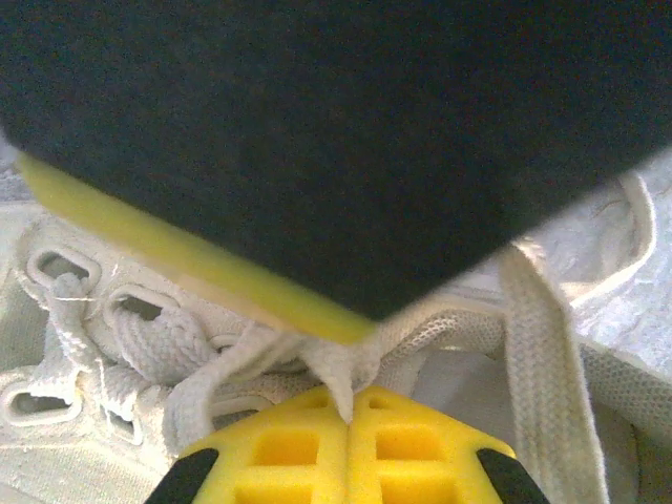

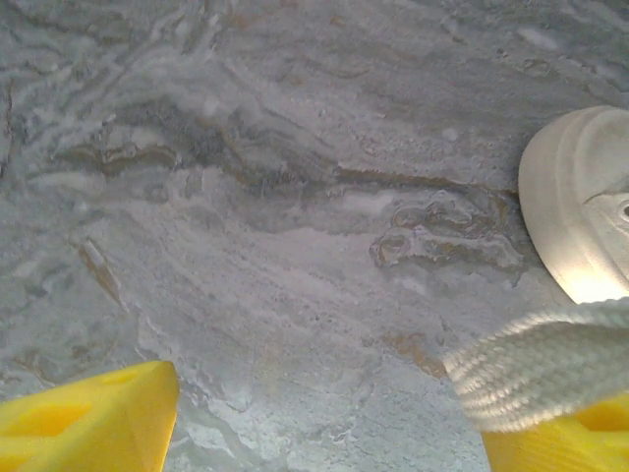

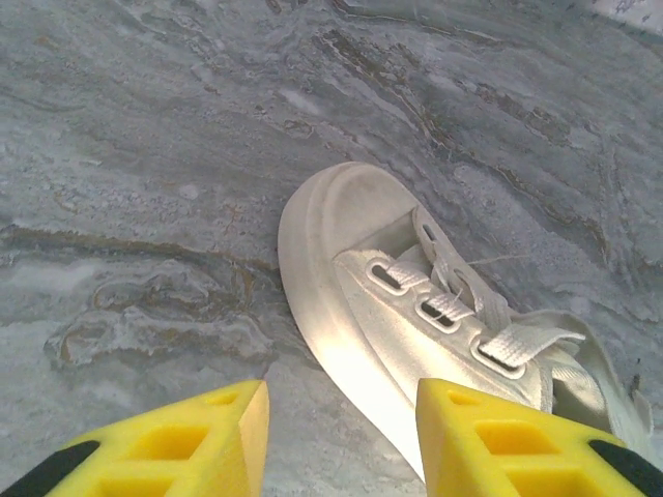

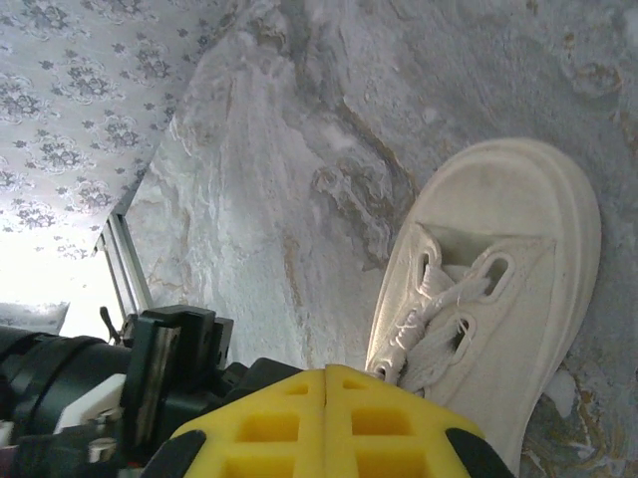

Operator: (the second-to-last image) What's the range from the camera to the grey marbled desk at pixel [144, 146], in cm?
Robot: Around 24.1 cm
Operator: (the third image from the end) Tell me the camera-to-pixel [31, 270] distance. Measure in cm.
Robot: Around 25.5 cm
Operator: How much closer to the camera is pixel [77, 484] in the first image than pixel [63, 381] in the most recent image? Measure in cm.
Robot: 4.6 cm
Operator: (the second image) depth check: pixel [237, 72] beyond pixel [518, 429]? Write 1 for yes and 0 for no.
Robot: 1
